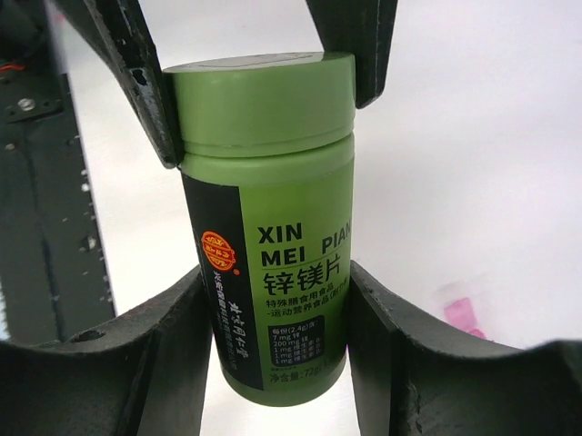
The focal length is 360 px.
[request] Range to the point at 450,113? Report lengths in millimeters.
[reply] 405 millimeters
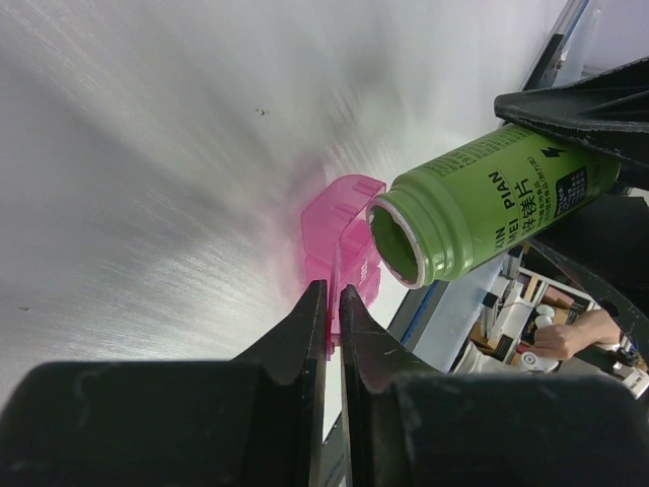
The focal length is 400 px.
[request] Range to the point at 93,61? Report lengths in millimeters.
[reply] 87 millimeters
